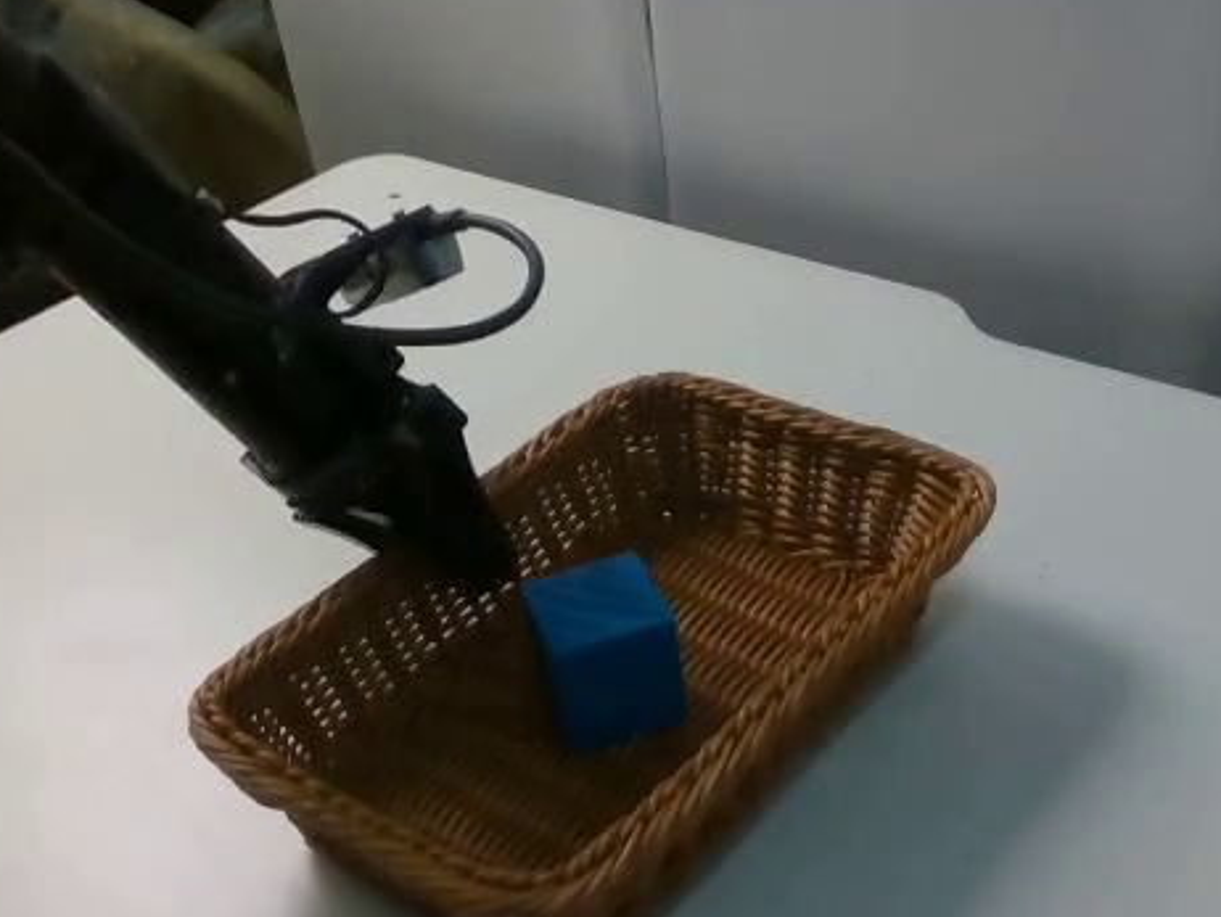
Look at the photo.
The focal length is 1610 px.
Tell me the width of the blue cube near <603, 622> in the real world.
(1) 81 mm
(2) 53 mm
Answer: 2
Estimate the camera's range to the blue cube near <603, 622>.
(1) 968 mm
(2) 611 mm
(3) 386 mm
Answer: 2
